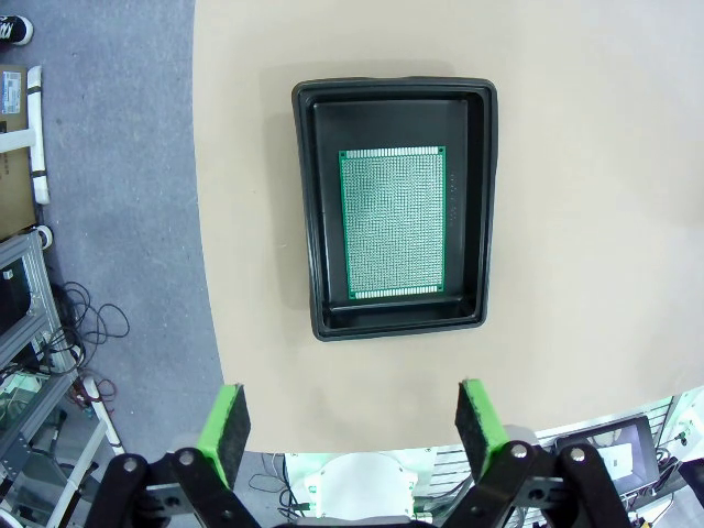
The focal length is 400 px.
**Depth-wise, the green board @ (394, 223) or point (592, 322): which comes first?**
green board @ (394, 223)

